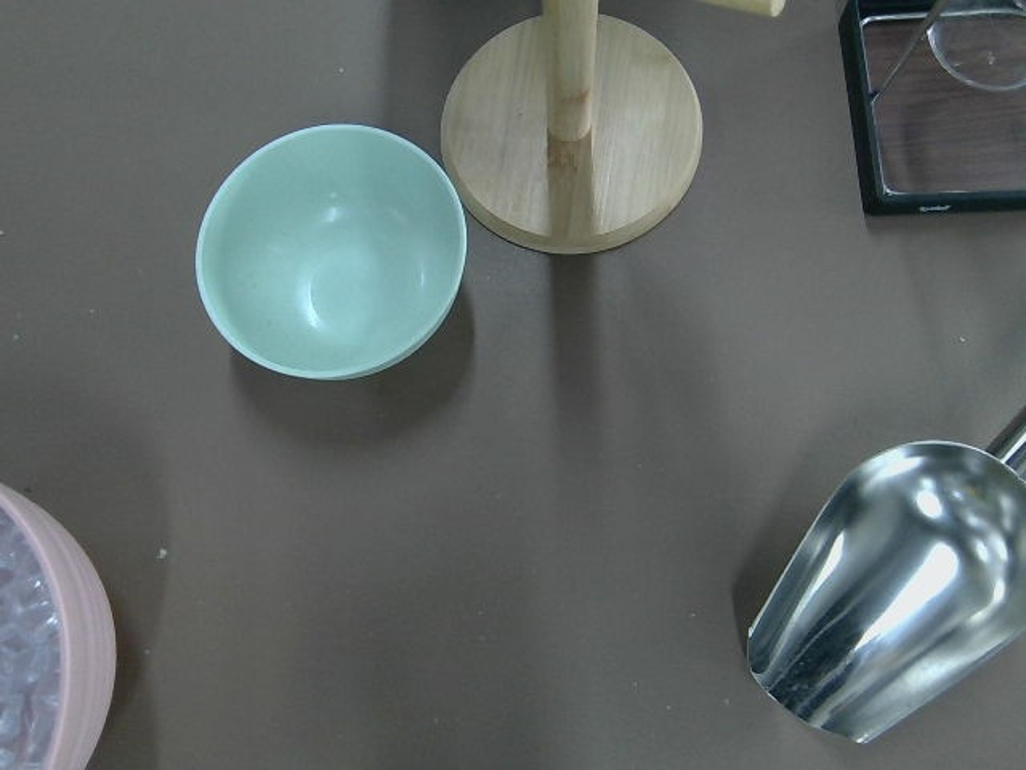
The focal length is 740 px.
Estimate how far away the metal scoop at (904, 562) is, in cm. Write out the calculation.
Actual size: about 10.0 cm
Edges: (843, 481), (980, 663)
Size in pixels = sqrt((980 - 843)^2 + (663 - 481)^2) = 228 px
Distance from the camera = focal length * actual size / size in pixels = 740 * 10.0 / 228 = 32.5 cm
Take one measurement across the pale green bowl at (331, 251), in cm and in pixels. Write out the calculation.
Actual size: about 13.3 cm
Edges: (196, 251), (465, 251)
Size in pixels = 465 - 196 = 269 px
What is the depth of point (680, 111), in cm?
42.4
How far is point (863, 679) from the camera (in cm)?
34.1
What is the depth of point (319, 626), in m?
0.378
